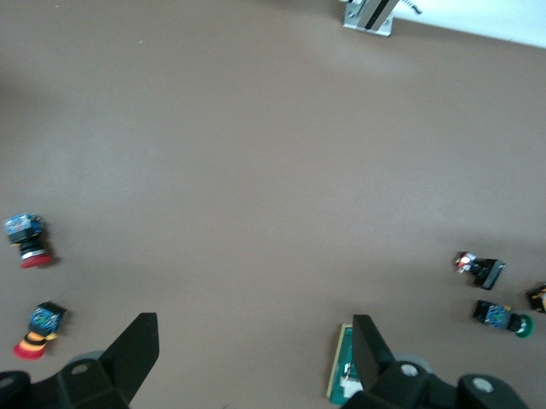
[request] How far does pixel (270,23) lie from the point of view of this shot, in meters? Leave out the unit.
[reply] 0.540
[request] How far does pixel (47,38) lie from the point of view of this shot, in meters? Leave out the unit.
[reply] 0.514
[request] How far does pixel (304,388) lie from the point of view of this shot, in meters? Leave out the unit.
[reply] 0.531
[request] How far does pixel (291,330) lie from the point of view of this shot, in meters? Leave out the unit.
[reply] 0.532
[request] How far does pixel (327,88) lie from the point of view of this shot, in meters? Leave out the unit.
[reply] 0.545
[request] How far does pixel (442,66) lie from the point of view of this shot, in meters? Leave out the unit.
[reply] 0.561
